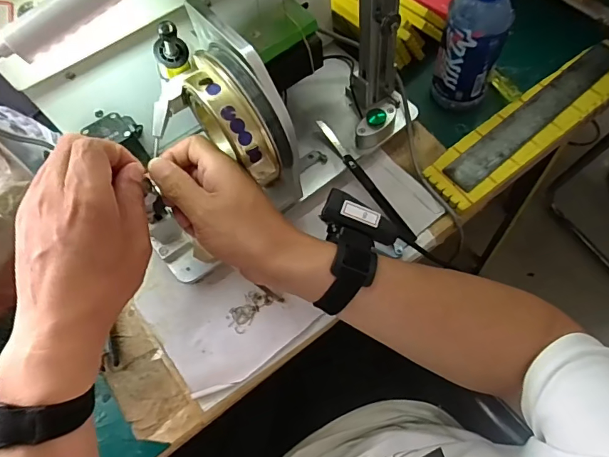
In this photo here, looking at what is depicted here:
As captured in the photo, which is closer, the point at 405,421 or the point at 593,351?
the point at 593,351

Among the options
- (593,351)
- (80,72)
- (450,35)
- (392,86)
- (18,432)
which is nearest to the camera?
(18,432)

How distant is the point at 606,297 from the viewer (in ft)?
3.366

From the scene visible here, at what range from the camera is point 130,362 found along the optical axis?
1.465ft

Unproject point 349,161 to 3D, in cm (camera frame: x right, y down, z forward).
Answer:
(5.3, -7.8, 50.3)

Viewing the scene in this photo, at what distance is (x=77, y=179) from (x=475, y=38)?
406 millimetres

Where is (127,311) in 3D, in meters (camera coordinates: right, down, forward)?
(-0.186, 0.088, 0.473)

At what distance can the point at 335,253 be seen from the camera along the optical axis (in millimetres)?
345

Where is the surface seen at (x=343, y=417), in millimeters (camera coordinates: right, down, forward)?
(47, 221, 504)

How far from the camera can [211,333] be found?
0.451 metres

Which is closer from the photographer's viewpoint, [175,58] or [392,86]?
[175,58]

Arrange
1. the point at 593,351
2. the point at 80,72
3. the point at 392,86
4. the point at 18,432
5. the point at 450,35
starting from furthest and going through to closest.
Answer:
1. the point at 392,86
2. the point at 450,35
3. the point at 80,72
4. the point at 593,351
5. the point at 18,432

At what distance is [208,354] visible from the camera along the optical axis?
0.440 m

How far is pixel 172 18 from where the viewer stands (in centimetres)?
39.5

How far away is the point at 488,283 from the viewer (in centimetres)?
37.2

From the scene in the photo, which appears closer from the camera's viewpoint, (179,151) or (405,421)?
(179,151)

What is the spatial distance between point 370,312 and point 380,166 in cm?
20.6

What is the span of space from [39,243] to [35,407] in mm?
104

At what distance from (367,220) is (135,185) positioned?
189 millimetres

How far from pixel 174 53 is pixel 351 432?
42.7cm

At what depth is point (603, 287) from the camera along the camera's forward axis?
102.6 centimetres

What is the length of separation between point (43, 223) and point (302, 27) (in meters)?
0.308

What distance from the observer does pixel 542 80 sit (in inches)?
21.40
